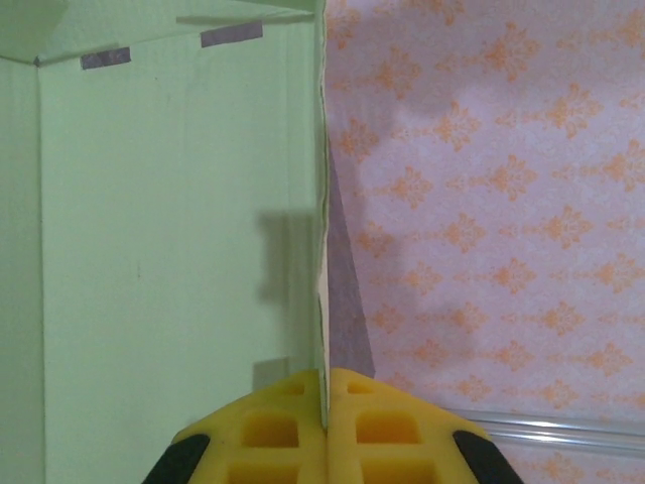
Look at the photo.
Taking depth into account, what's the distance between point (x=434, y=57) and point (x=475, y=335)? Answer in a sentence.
Point (x=434, y=57) and point (x=475, y=335) sit about 40.0 centimetres from each other.
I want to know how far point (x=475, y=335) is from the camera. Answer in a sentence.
Point (x=475, y=335) has a depth from the camera of 60.2 centimetres.
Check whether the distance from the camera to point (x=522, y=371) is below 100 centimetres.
yes
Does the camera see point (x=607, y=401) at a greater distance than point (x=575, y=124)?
yes
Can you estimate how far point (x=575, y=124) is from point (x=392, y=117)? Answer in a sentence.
Taking depth into account, point (x=392, y=117) and point (x=575, y=124) are 20.6 centimetres apart.
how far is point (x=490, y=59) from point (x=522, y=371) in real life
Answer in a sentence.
Point (x=522, y=371) and point (x=490, y=59) are 45.7 centimetres apart.
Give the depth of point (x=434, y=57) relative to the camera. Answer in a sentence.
From where the picture was taken, point (x=434, y=57) is about 44.8 centimetres away.
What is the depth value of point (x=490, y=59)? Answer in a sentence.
The distance from the camera to point (x=490, y=59) is 43.4 centimetres.
